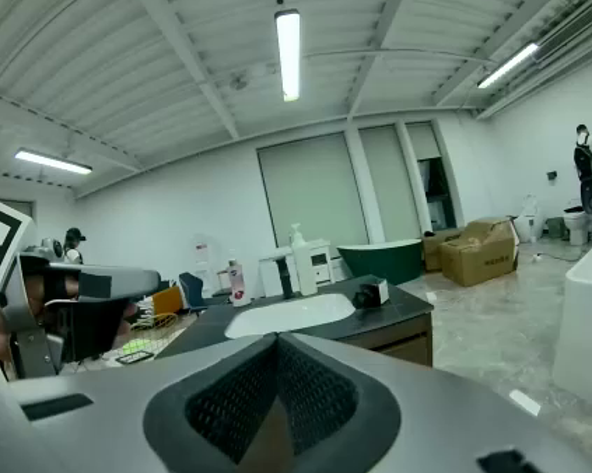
Of the spot at x=333, y=63 and the spot at x=233, y=238, is the latter farther from the camera? yes
camera to the spot at x=196, y=135 distance pls
Answer in meters. Leave out the unit. 3.04
Between the spot at x=111, y=186 and the spot at x=280, y=171, what's the distance in meters? Leave out the unit. 3.45
which of the spot at x=433, y=252 and the spot at x=249, y=137 does the camera see from farther away spot at x=249, y=137
